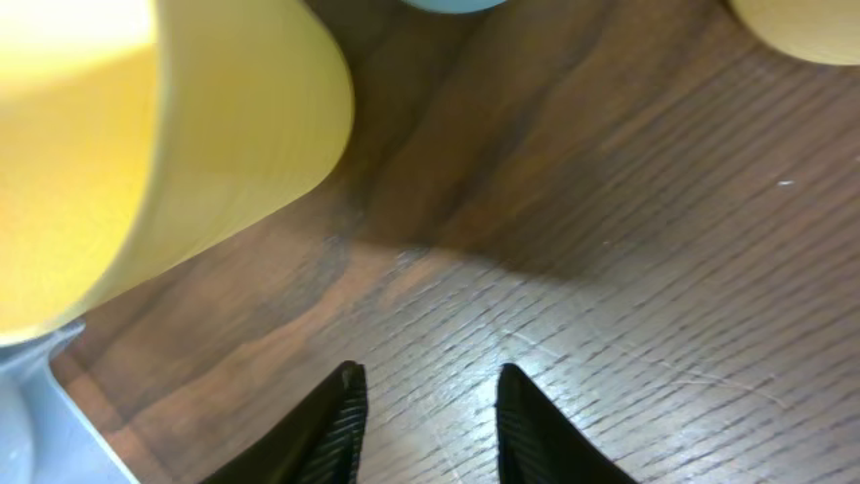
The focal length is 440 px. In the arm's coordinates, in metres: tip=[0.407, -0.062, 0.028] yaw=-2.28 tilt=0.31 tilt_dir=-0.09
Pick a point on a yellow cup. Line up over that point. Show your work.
Yellow cup: at (808, 27)
Spot straight below the gripper: (450, 332)
Error right in the image ≈ 0.082 m
Error up in the image ≈ 0.082 m
Image right, in the arm's axes = (cos(yaw), sin(yaw)) = (cos(-2.28), sin(-2.28)) = (-0.651, -0.759)
Image up, in the arm's axes = (-sin(yaw), cos(yaw)) = (0.759, -0.651)
Move = error right * image right + error up * image up = 0.082 * (-0.651, -0.759) + 0.082 * (0.759, -0.651) = (0.009, -0.116) m
Target = tip + move = (0.407, -0.062) + (0.009, -0.116) = (0.416, -0.178) m
Distance to move = sqrt(0.009^2 + (-0.116)^2) = 0.116 m
Lined up already (within 0.02 m)? 0.116 >= 0.02, so no
